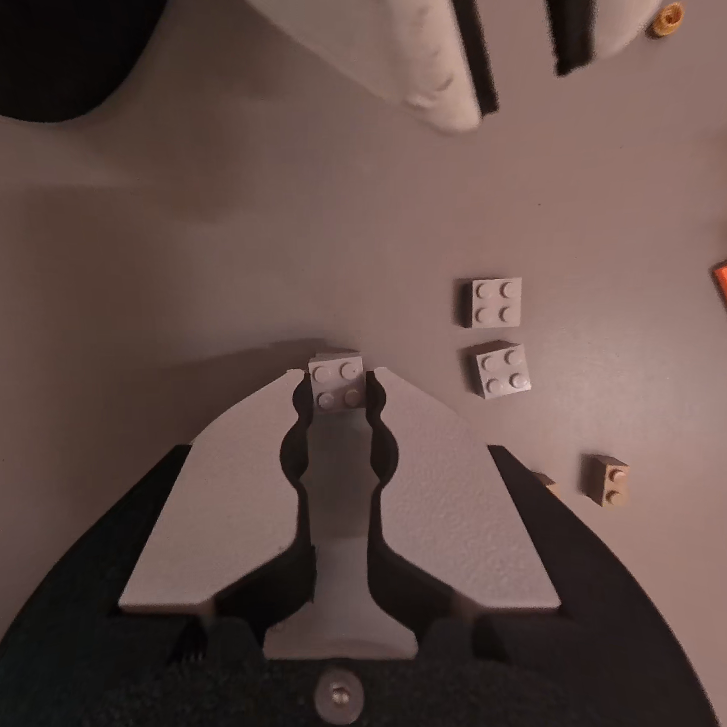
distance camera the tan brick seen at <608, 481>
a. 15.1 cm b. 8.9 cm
a
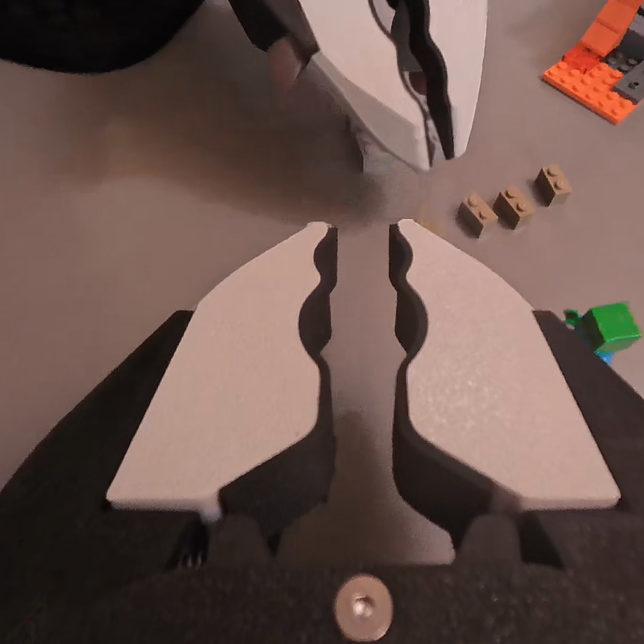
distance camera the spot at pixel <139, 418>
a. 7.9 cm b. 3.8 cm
a
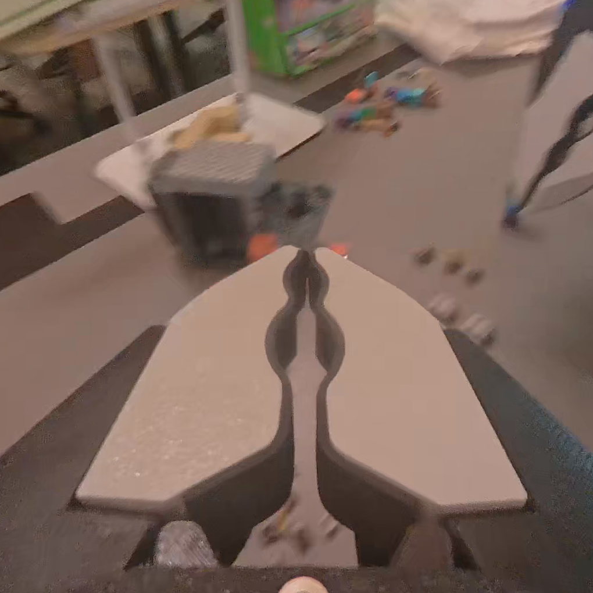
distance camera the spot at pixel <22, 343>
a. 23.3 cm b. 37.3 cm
b
